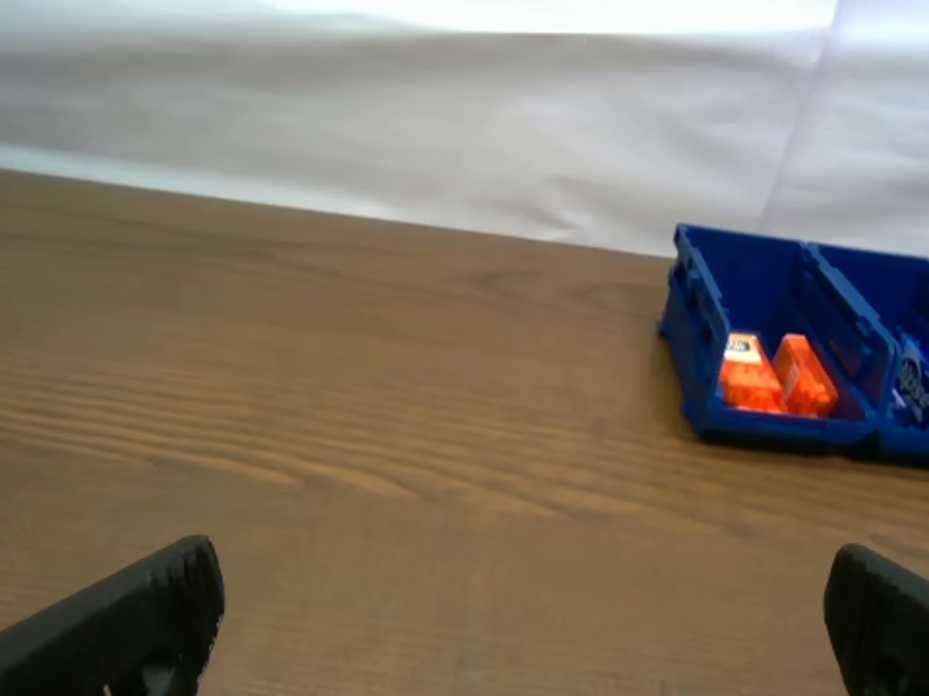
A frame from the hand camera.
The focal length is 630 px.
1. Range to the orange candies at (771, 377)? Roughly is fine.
394 millimeters.
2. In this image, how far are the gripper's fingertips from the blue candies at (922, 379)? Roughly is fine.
420 millimeters.
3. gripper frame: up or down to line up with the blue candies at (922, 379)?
Down.
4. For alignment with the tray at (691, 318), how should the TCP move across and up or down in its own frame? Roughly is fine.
96 millimeters to the right, 87 millimeters down.
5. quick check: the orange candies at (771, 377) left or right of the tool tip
Right.
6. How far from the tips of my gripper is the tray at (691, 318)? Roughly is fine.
330 millimeters.
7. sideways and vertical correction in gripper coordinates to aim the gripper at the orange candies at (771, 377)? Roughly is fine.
146 millimeters to the right, 118 millimeters down.
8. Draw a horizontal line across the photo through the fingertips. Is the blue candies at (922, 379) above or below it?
Above.
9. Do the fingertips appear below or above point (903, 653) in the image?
Above.
